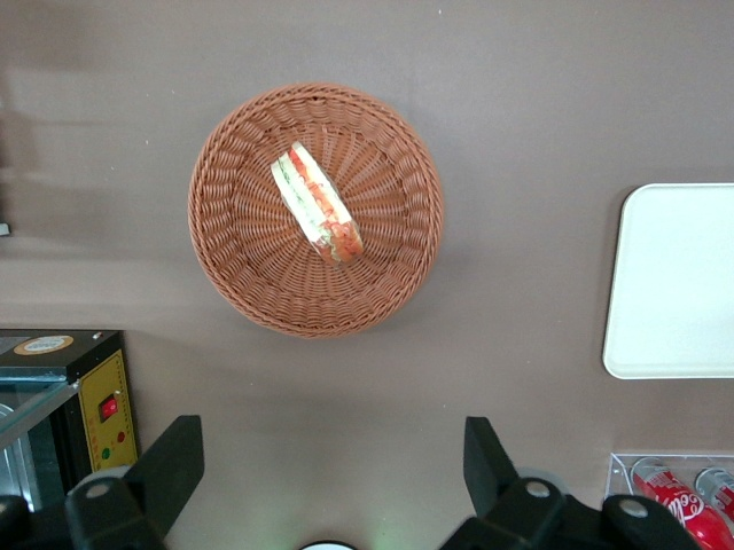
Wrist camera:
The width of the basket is 0.294 metres.
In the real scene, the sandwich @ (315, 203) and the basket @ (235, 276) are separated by 0.161 metres, point to point.
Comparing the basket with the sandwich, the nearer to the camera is the sandwich.
